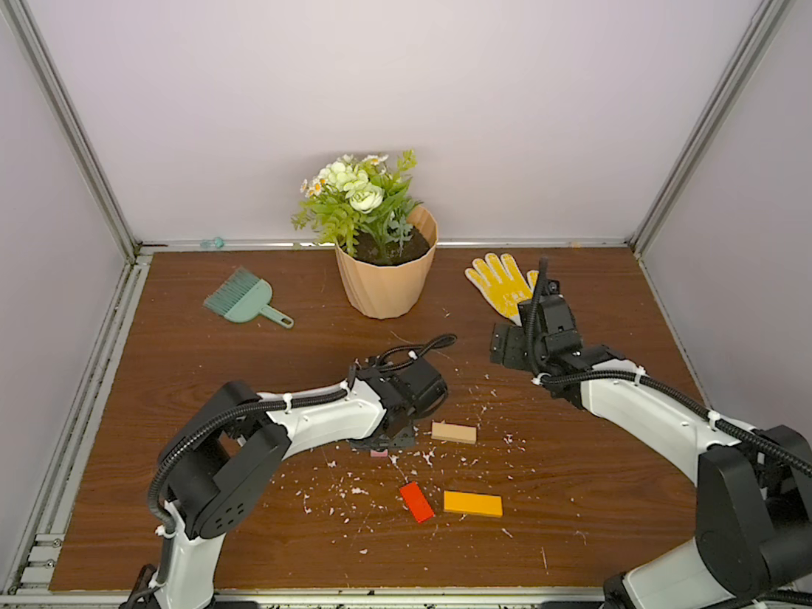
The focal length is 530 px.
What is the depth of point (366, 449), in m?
0.83
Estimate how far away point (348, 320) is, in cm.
110.3
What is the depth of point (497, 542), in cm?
82.7
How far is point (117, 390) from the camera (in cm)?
101.8
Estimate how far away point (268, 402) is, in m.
0.55
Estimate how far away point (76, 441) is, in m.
0.97
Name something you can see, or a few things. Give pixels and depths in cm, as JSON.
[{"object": "red block", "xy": [416, 500], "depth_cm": 86.1}, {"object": "right natural wooden block", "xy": [458, 432], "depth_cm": 93.2}, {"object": "artificial green white plant", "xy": [371, 212], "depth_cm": 87.6}, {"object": "yellow block", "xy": [469, 502], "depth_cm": 85.7}]
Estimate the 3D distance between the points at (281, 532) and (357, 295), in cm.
44.3
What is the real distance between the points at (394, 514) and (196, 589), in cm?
34.3
